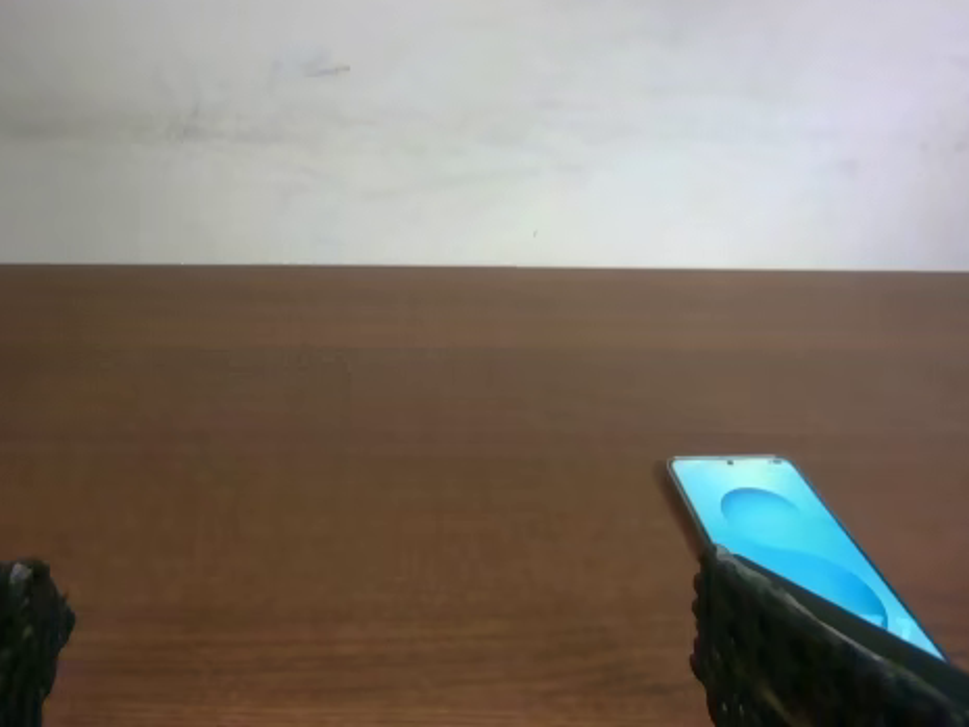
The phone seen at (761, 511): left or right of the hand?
right
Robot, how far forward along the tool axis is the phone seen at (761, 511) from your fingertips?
20 centimetres
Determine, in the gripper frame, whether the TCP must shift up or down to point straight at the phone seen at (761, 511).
down
